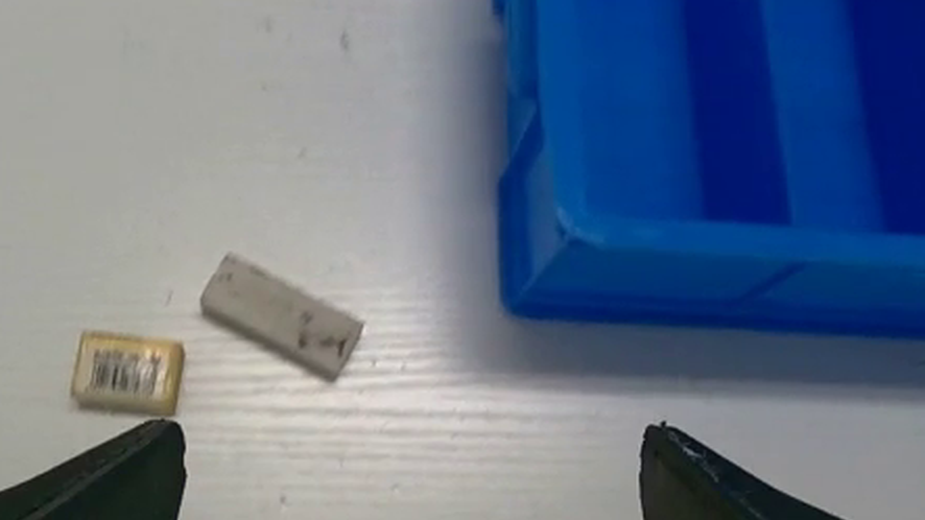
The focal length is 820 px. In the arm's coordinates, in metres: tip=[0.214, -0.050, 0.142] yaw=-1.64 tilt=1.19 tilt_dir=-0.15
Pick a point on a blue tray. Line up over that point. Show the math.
Blue tray: at (817, 67)
Where the gripper would land: (342, 512)
Error right in the image ≈ 0.202 m
Error up in the image ≈ 0.196 m
Image right, in the arm's axes = (cos(yaw), sin(yaw)) = (cos(-1.64), sin(-1.64)) = (-0.069, -0.998)
Image up, in the arm's axes = (-sin(yaw), cos(yaw)) = (0.998, -0.069)
Move = error right · image right + error up · image up = 0.202 · (-0.069, -0.998) + 0.196 · (0.998, -0.069) = (0.182, -0.215) m
Target = tip + move = (0.214, -0.050) + (0.182, -0.215) = (0.396, -0.265) m
Distance to move = √(0.182² + (-0.215)²) = 0.282 m
Already lined up (within 0.02 m)? 0.282 ≥ 0.02, so no
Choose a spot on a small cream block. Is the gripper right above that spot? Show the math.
Small cream block: at (255, 303)
Where the gripper would land: (342, 512)
Error right in the image ≈ -0.033 m
Error up in the image ≈ 0.069 m
Image right, in the arm's axes = (cos(yaw), sin(yaw)) = (cos(-1.64), sin(-1.64)) = (-0.069, -0.998)
Image up, in the arm's axes = (-sin(yaw), cos(yaw)) = (0.998, -0.069)
Move = error right · image right + error up · image up = -0.033 · (-0.069, -0.998) + 0.069 · (0.998, -0.069) = (0.071, 0.028) m
Target = tip + move = (0.214, -0.050) + (0.071, 0.028) = (0.285, -0.022) m
Distance to move = √(0.071² + 0.028²) = 0.076 m
Lined up (within 0.02 m)? 0.076 ≥ 0.02, so no
